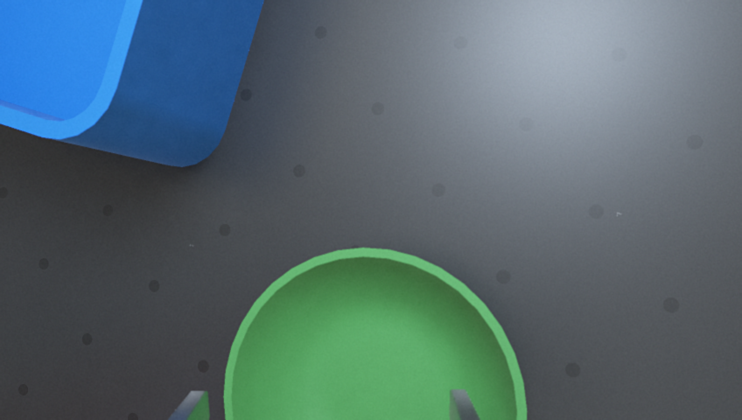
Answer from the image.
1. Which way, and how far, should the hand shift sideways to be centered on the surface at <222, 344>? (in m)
Left 0.052m
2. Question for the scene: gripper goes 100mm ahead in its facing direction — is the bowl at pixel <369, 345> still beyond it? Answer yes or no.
No
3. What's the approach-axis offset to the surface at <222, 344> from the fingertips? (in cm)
10.2cm
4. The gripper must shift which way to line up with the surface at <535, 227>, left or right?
Right
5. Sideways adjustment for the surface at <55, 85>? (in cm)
Left 13.4cm
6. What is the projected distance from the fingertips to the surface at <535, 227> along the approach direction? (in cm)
8.7cm
